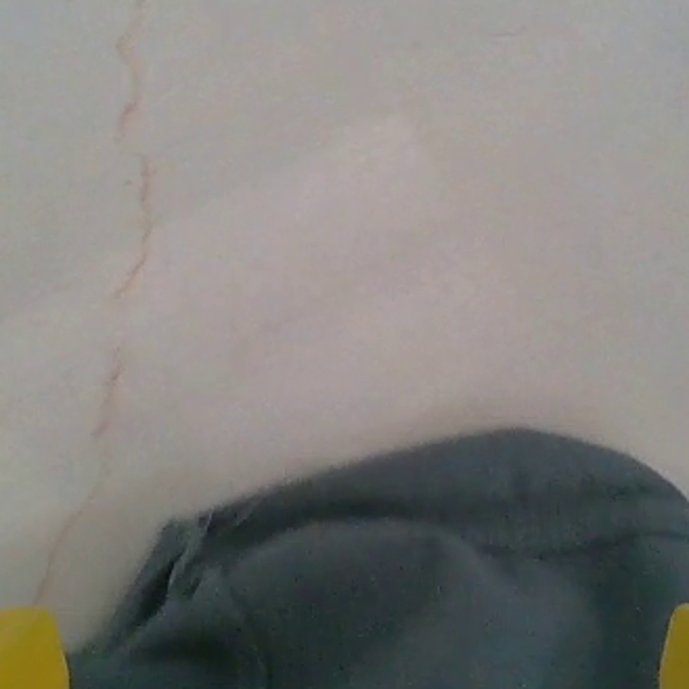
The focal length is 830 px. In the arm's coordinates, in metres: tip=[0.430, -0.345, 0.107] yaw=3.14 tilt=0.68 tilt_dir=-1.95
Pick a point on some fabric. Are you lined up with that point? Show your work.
Fabric: pixel (398, 648)
Where the gripper would land, going straight down: (269, 589)
Gap right in the image ≈ 0.023 m
Gap up in the image ≈ -0.011 m
Image right, in the arm's axes = (cos(yaw), sin(yaw)) = (cos(3.14), sin(3.14)) = (-1.000, 0.002)
Image up, in the arm's axes = (-sin(yaw), cos(yaw)) = (-0.002, -1.000)
Move = gap right * image right + gap up * image up = 0.023 * (-1.000, 0.002) + (-0.011) * (-0.002, -1.000) = (-0.023, 0.011) m
Goal = tip + move = (0.430, -0.345) + (-0.023, 0.011) = (0.407, -0.334) m
Length of the move = sqrt((-0.023)^2 + 0.011^2) = 0.025 m
Lined up (within 0.02 m)? 0.025 >= 0.02, so no
